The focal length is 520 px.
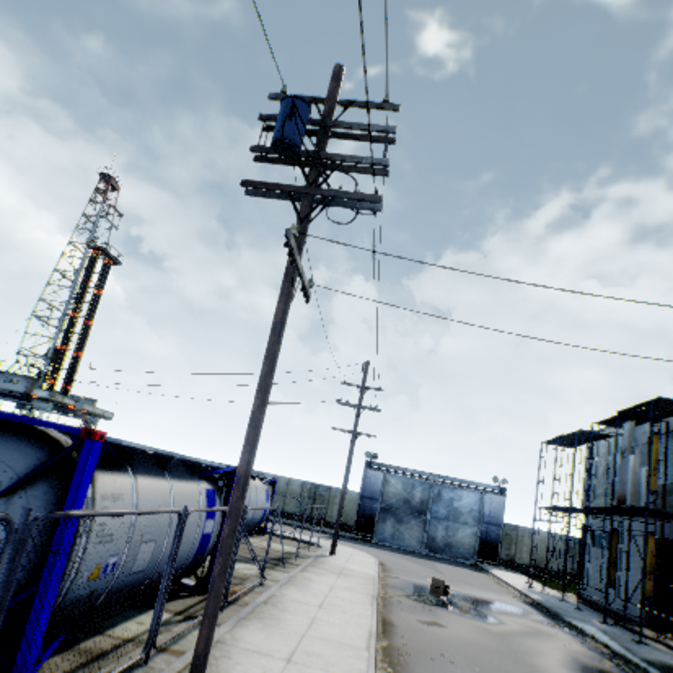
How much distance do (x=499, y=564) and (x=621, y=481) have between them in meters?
21.7

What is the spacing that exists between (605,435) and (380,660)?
23368 millimetres

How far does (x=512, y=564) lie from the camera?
134 feet

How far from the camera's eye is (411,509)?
42.4 m

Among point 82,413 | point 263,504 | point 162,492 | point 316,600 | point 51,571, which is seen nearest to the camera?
point 51,571

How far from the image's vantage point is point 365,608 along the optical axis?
14232 mm

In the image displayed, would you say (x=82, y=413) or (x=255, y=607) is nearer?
(x=255, y=607)

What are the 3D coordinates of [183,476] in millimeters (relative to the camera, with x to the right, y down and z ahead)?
(-3130, 2863, 10366)

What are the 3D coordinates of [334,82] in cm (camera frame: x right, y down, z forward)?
(-5, -436, 920)

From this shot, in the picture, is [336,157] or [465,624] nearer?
[336,157]

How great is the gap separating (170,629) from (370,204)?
8110mm

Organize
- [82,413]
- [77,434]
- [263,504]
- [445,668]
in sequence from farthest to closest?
[82,413], [263,504], [445,668], [77,434]

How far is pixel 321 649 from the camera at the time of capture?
966 cm

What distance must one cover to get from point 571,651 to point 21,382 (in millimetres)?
54301

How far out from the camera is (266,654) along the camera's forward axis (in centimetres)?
871

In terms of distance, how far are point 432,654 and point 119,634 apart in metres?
7.25

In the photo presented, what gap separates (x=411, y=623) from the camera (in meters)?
14.6

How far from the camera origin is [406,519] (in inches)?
1662

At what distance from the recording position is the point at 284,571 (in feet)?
57.4

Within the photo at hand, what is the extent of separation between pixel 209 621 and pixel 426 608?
1285 cm

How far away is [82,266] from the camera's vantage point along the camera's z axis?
61450 mm

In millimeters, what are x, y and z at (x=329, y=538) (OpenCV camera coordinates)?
(-545, 14410, 36397)

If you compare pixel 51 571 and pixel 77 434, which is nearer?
pixel 51 571
